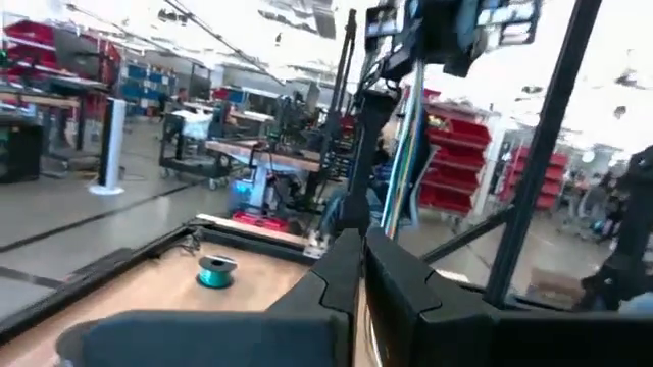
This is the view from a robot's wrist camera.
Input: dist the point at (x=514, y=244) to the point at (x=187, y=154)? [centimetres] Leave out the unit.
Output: 419
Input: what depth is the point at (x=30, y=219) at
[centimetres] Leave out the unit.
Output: 240
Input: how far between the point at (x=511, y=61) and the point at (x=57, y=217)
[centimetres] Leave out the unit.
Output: 512
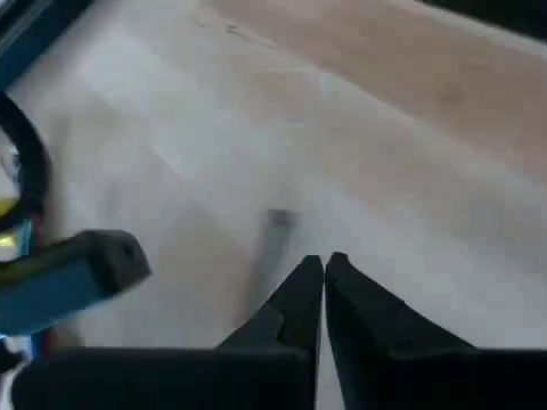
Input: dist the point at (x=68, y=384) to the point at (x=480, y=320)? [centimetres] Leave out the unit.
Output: 12
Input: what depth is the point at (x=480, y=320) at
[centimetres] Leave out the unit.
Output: 11
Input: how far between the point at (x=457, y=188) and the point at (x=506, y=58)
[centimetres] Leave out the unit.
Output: 6
